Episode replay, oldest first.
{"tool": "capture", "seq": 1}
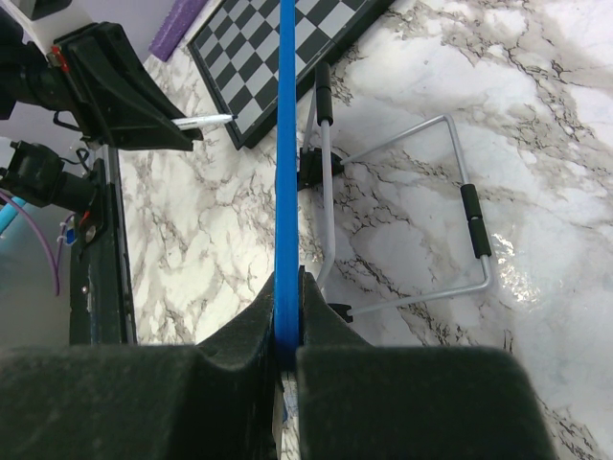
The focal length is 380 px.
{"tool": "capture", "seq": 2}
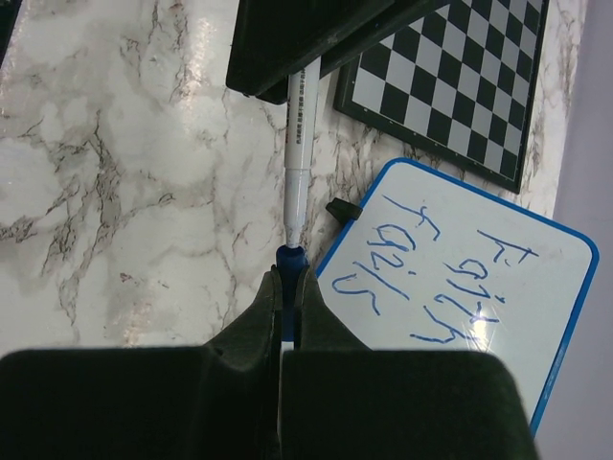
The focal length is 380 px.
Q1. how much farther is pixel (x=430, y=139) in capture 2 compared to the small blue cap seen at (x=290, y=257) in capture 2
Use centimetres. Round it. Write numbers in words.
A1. twenty-nine centimetres

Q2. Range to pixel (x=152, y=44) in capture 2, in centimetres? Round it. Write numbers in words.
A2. thirty centimetres

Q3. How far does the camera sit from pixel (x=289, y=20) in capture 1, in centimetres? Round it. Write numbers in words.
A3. fifteen centimetres

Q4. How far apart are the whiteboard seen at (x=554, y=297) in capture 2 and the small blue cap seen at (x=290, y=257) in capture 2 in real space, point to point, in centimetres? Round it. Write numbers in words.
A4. twenty-nine centimetres

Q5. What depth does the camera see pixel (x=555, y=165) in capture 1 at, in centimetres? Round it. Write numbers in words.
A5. twenty-five centimetres

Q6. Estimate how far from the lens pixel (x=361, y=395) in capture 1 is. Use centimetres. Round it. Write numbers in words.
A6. three centimetres

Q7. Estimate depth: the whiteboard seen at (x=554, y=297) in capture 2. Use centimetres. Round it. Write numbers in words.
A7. thirty-two centimetres

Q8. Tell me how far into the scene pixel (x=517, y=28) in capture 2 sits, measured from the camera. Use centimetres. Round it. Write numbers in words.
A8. fifty-one centimetres

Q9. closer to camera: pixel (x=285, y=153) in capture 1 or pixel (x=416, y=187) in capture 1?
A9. pixel (x=285, y=153) in capture 1

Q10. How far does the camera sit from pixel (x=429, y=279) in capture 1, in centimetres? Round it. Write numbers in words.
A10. twenty-seven centimetres

